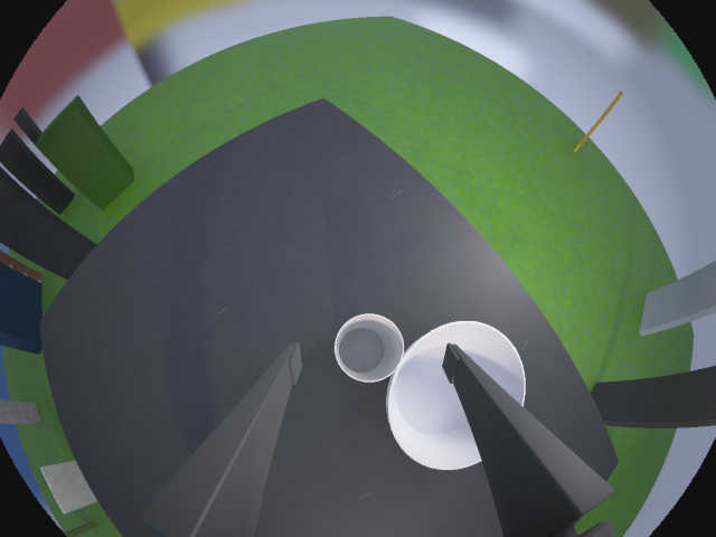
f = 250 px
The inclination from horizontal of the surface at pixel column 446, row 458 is 79 degrees.
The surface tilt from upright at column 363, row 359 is 90 degrees.
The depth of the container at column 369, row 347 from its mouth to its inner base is 4.2 in.
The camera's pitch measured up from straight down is 21 degrees.
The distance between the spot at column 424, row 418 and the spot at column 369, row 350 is 5.3 in.
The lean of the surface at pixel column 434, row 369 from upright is 90 degrees.
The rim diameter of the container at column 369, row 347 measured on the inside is 2.7 in.
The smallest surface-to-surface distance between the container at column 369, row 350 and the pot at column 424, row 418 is 0.2 in.
